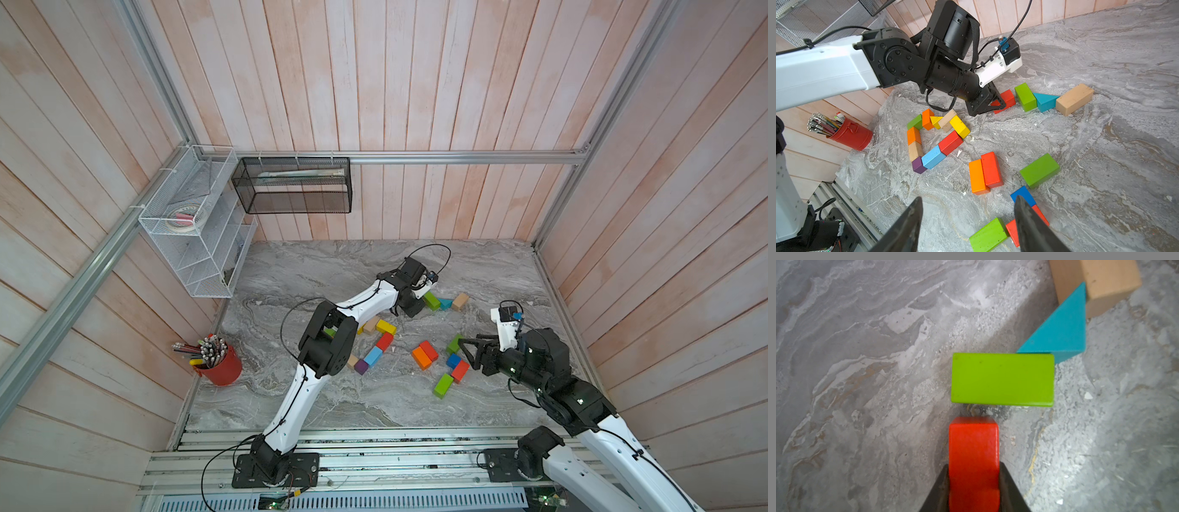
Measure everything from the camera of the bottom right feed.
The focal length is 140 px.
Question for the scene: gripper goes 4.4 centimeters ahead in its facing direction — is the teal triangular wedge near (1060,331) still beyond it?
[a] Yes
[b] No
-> b
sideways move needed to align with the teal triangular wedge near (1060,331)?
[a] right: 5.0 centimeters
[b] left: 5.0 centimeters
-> a
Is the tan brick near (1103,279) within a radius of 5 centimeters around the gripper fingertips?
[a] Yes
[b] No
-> b
